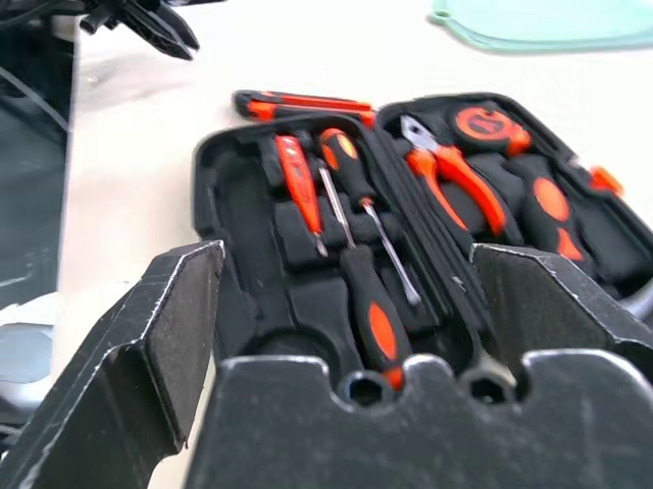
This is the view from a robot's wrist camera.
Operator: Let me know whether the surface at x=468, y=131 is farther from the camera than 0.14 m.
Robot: Yes.
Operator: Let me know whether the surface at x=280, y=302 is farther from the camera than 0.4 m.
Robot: No.
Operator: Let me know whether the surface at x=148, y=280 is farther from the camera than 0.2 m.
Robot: No.
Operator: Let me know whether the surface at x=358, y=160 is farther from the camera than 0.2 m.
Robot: Yes.
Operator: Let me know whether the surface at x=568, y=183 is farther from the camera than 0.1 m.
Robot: Yes.
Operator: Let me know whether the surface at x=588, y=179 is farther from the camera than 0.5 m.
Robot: No.
